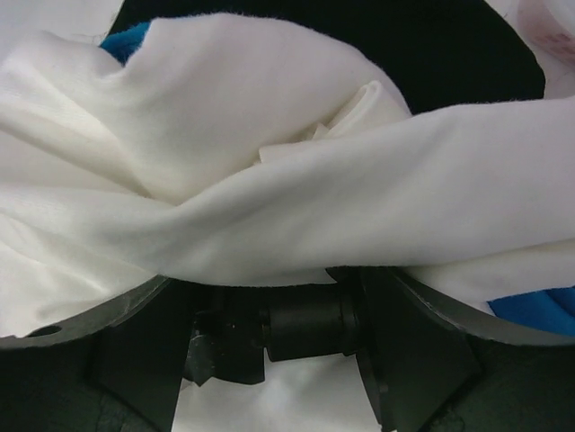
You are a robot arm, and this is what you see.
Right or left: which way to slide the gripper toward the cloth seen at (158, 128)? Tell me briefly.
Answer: The answer is left.
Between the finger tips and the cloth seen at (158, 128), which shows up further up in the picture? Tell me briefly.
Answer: The cloth seen at (158, 128) is further up in the picture.
